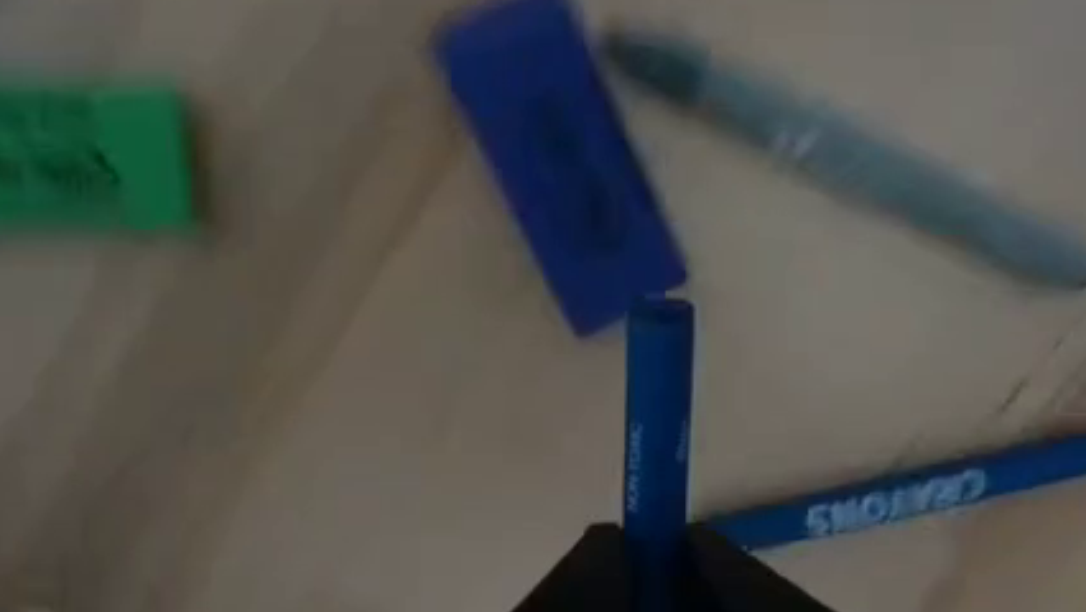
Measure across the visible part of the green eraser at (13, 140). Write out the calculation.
True size ≈ 1.9 cm
Edge pixels: (13, 229), (14, 86)
Size in the image = √((14 - 13)² + (229 - 86)²) = 143 px
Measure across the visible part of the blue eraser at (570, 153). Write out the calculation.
True size ≈ 2.0 cm
Edge pixels: (499, 187), (622, 130)
Size in the image = √((622 - 499)² + (187 - 130)²) = 136 px
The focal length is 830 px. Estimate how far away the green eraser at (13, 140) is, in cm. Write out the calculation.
Distance = focal length · true size / size in the image = 830 · 1.9 / 143 = 11.0 cm
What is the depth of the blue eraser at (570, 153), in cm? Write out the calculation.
Distance = focal length · true size / size in the image = 830 · 2.0 / 136 = 12.2 cm
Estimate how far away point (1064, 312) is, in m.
0.14
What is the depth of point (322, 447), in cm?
13.3
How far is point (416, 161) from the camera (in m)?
0.12
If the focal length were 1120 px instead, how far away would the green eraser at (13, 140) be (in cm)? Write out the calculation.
Distance = focal length · true size / size in the image = 1120 · 1.9 / 143 = 14.9 cm
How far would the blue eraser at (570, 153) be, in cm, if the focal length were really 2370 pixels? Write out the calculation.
Distance = focal length · true size / size in the image = 2370 · 2.0 / 136 = 34.9 cm
